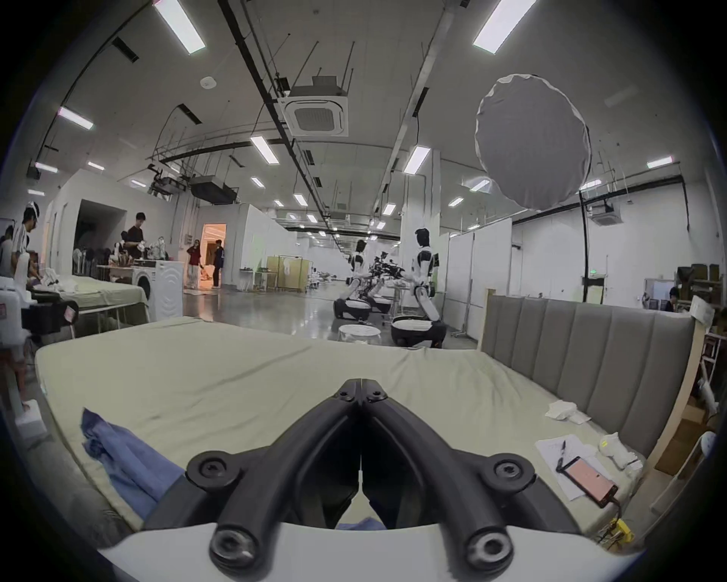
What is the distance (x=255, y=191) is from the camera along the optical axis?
7800mm

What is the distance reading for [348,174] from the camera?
24.815 feet

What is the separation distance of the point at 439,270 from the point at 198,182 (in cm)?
730.8

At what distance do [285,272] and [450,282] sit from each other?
5.910 meters

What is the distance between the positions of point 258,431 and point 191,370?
0.393 m

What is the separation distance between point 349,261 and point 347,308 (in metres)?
0.899

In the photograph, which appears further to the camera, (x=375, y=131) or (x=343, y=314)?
(x=375, y=131)

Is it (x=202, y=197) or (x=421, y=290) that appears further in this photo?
(x=202, y=197)

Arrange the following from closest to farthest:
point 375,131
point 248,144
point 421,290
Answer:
1. point 421,290
2. point 248,144
3. point 375,131

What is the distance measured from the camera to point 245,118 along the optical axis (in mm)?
3999

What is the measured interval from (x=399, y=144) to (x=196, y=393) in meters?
5.649

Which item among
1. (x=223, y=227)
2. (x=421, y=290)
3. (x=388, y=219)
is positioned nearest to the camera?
(x=421, y=290)

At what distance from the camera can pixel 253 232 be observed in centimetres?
693.0

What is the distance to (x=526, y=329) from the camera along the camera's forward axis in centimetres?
76.3

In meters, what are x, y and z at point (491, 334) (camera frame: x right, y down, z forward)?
(0.712, 0.243, 1.045)

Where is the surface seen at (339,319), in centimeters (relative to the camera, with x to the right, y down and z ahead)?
(-47.3, 56.0, 412.9)

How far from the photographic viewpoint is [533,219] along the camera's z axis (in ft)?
20.915

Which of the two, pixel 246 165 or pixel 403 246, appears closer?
pixel 403 246

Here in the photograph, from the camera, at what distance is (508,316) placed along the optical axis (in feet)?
2.997

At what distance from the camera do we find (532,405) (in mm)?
491

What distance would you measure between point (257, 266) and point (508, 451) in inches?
330.33

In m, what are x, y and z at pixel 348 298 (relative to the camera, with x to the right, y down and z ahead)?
(-0.292, 0.150, 4.207)

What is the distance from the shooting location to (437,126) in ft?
14.713
